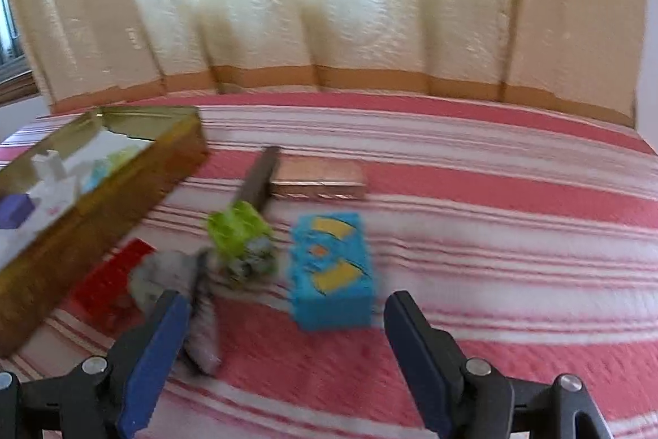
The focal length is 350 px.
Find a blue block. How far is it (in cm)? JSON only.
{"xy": [332, 283], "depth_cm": 16.6}
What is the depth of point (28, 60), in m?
0.535
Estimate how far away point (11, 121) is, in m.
0.741
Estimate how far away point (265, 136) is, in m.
0.371
